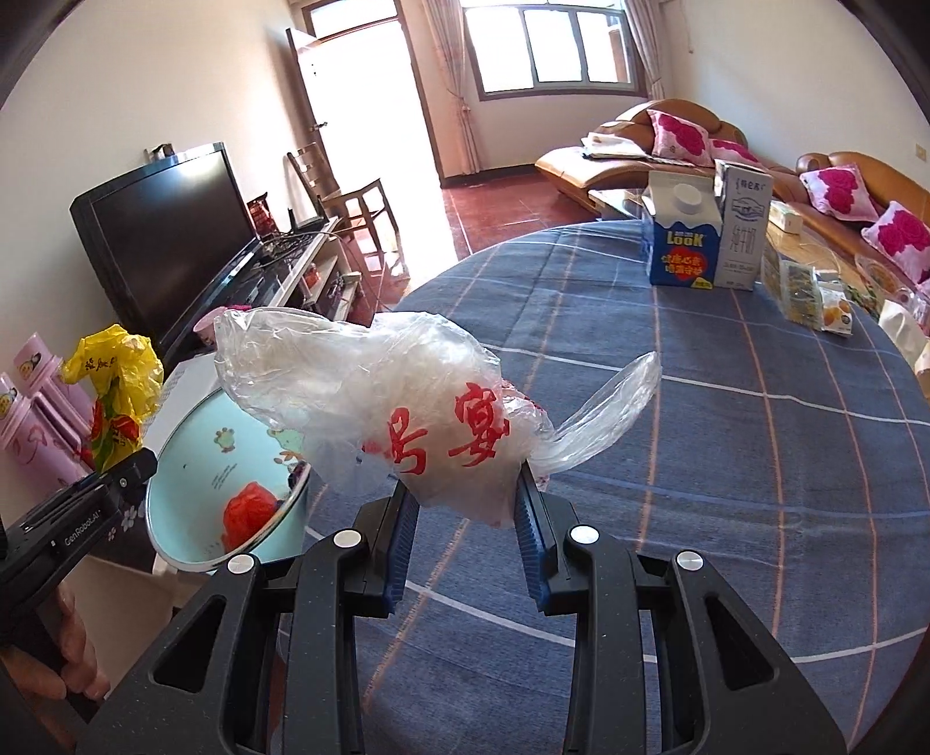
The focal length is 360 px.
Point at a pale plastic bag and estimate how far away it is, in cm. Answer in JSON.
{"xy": [408, 396], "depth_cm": 10.0}
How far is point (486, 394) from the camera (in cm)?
10.3
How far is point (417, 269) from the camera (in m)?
1.894
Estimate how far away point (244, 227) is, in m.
1.078
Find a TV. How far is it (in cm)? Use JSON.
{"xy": [185, 213], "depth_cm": 73.3}
